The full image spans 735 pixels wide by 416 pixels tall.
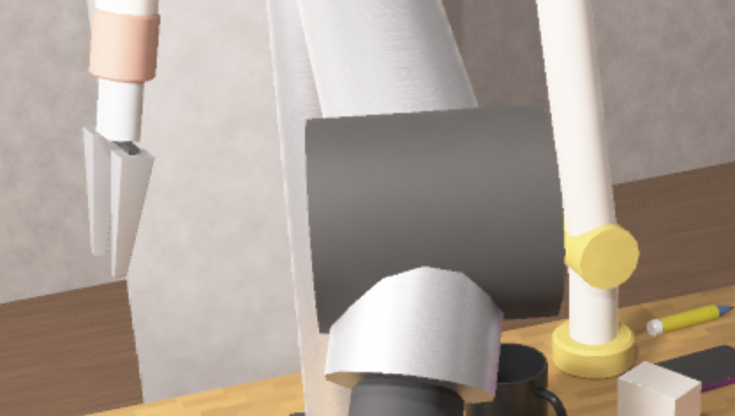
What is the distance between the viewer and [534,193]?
45.6cm

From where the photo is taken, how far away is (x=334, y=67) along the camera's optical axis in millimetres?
532

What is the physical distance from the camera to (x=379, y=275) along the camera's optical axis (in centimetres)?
46.0

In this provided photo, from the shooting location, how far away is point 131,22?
1.063m

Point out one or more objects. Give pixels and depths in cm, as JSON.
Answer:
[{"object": "box", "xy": [658, 408], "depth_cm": 116.9}, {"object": "mug", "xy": [515, 409], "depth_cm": 116.1}]

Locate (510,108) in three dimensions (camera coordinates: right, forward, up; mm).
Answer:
(58, 490, 41)

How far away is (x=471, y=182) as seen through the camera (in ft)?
1.503

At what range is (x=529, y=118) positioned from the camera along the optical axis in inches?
18.70

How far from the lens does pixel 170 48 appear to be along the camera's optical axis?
2.356 meters

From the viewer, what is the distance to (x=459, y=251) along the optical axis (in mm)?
457
